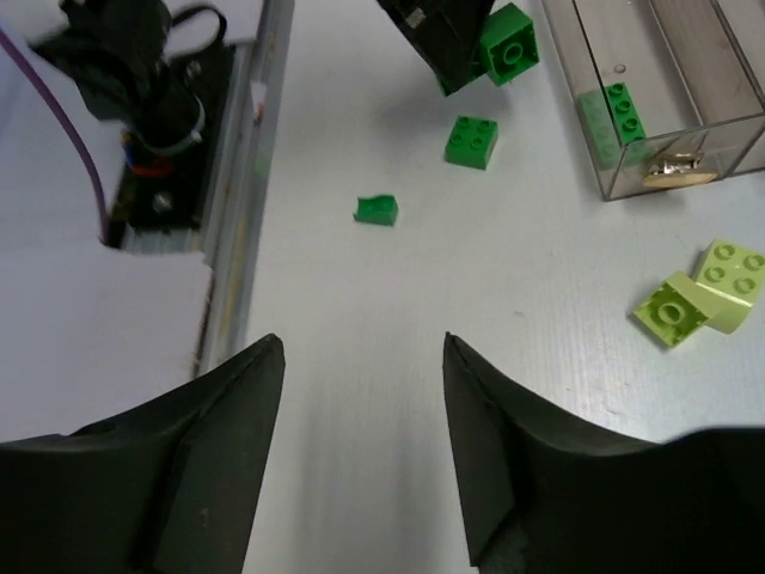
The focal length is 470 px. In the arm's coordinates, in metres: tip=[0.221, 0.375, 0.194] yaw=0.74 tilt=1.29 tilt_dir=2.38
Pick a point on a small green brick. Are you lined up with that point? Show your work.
Small green brick: pixel (681, 307)
Spot straight below the gripper: (434, 419)
Gap right in the image ≈ 0.151 m
Gap up in the image ≈ 0.056 m
Image right, in the arm's axes = (cos(yaw), sin(yaw)) = (cos(0.74), sin(0.74)) = (0.738, 0.674)
Image up, in the arm's axes = (-sin(yaw), cos(yaw)) = (-0.674, 0.738)
Move = gap right · image right + gap up · image up = 0.151 · (0.738, 0.674) + 0.056 · (-0.674, 0.738) = (0.074, 0.143) m
Goal = tip + move = (0.221, 0.375) + (0.074, 0.143) = (0.295, 0.518) m
Distance to move = √(0.074² + 0.143²) = 0.161 m
Lined up (within 0.02 m)? 0.161 ≥ 0.02, so no
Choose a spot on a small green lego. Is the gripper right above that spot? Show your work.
Small green lego: pixel (471, 142)
Spot straight below the gripper: (434, 419)
Gap right in the image ≈ 0.038 m
Gap up in the image ≈ 0.194 m
Image right, in the arm's axes = (cos(yaw), sin(yaw)) = (cos(0.74), sin(0.74)) = (0.738, 0.674)
Image up, in the arm's axes = (-sin(yaw), cos(yaw)) = (-0.674, 0.738)
Move = gap right · image right + gap up · image up = 0.038 · (0.738, 0.674) + 0.194 · (-0.674, 0.738) = (-0.103, 0.169) m
Goal = tip + move = (0.221, 0.375) + (-0.103, 0.169) = (0.118, 0.544) m
Distance to move = √((-0.103)² + 0.169²) = 0.198 m
Lined up (within 0.02 m)? 0.198 ≥ 0.02, so no
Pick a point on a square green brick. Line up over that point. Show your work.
Square green brick: pixel (732, 269)
Spot straight below the gripper: (434, 419)
Gap right in the image ≈ 0.185 m
Gap up in the image ≈ 0.080 m
Image right, in the arm's axes = (cos(yaw), sin(yaw)) = (cos(0.74), sin(0.74)) = (0.738, 0.674)
Image up, in the arm's axes = (-sin(yaw), cos(yaw)) = (-0.674, 0.738)
Move = gap right · image right + gap up · image up = 0.185 · (0.738, 0.674) + 0.080 · (-0.674, 0.738) = (0.083, 0.184) m
Goal = tip + move = (0.221, 0.375) + (0.083, 0.184) = (0.304, 0.559) m
Distance to move = √(0.083² + 0.184²) = 0.202 m
Already lined up (within 0.02 m)? 0.202 ≥ 0.02, so no
